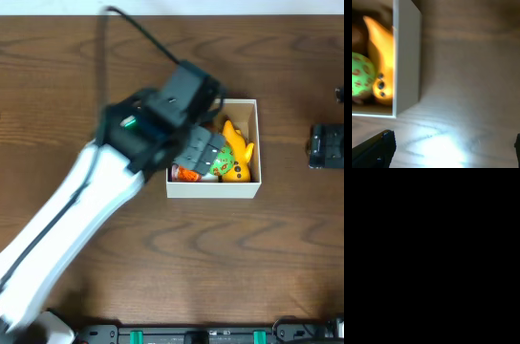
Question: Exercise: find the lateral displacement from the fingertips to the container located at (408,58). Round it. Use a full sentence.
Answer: The left-right offset of the container located at (408,58) with respect to the end effector is 0.08 m left.

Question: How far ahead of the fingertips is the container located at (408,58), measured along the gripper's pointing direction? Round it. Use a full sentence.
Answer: For the fingertips to be even with the container located at (408,58), the arm must advance 0.18 m.

